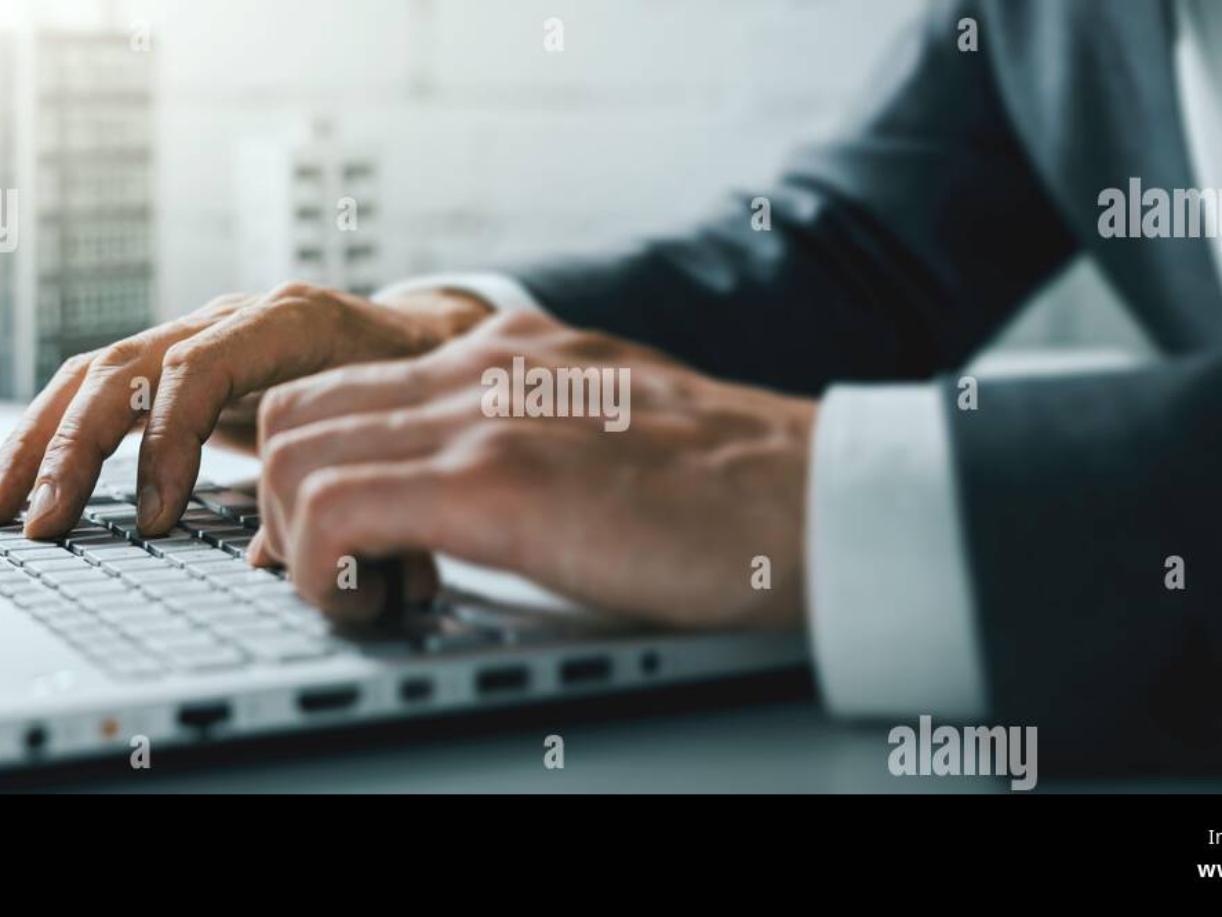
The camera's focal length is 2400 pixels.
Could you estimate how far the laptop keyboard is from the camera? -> Approximately 65.0 cm.
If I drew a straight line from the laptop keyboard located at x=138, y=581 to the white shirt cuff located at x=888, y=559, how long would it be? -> Approximately 20.2 cm.
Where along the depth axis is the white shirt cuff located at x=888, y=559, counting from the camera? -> Approximately 59.8 cm.
